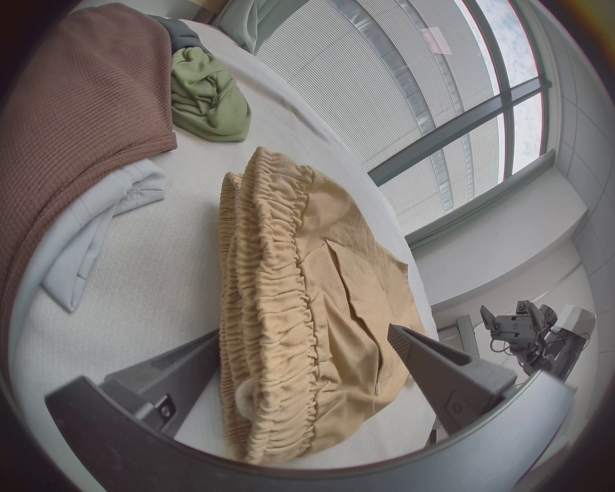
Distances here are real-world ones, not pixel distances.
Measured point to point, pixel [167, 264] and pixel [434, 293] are 85.1in apart.
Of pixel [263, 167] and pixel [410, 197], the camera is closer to pixel [263, 167].
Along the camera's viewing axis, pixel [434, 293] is 60.7in out.
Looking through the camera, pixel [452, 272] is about 57.4in away.
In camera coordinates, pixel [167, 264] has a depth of 2.6in.
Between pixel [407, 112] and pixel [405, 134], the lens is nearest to pixel [407, 112].
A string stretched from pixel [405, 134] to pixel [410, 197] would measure 24.9in.
